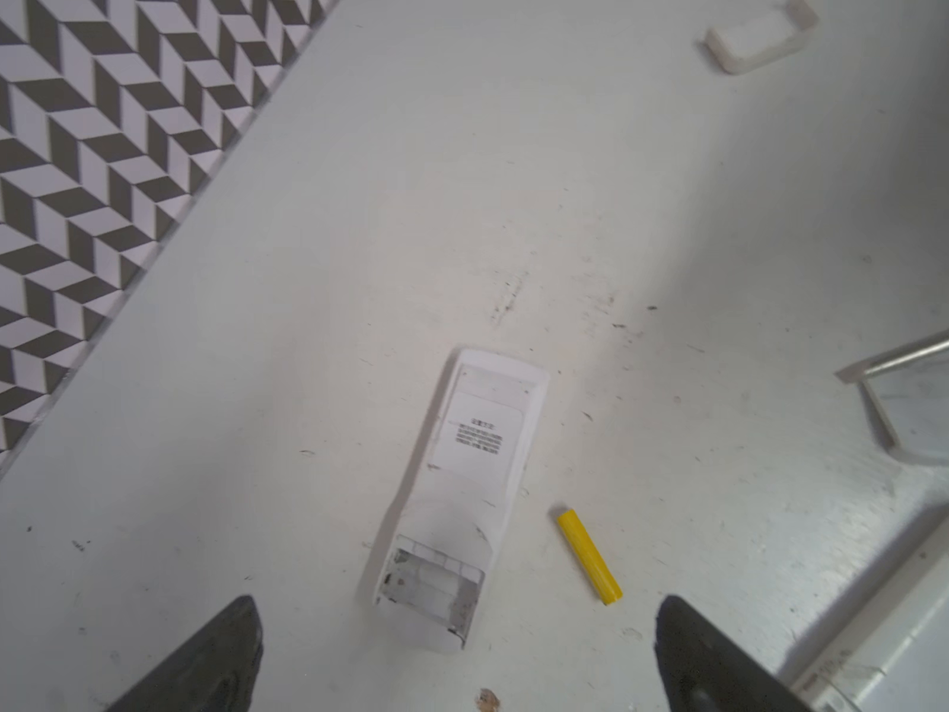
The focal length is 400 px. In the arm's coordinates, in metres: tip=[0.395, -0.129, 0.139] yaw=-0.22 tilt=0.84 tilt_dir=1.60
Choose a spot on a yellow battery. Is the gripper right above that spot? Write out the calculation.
Yellow battery: at (569, 523)
Spot straight below the gripper: (503, 573)
Error right in the image: about 0.034 m
Error up in the image: about 0.022 m
Image right, in the arm's axes = (cos(yaw), sin(yaw)) = (cos(-0.22), sin(-0.22)) = (0.976, -0.218)
Image up, in the arm's axes = (-sin(yaw), cos(yaw)) = (0.218, 0.976)
Move = error right * image right + error up * image up = 0.034 * (0.976, -0.218) + 0.022 * (0.218, 0.976) = (0.038, 0.014) m
New position = tip + move = (0.395, -0.129) + (0.038, 0.014) = (0.433, -0.115) m
Length of the move = sqrt(0.038^2 + 0.014^2) = 0.040 m
Lined up (within 0.02 m)? 0.040 >= 0.02, so no
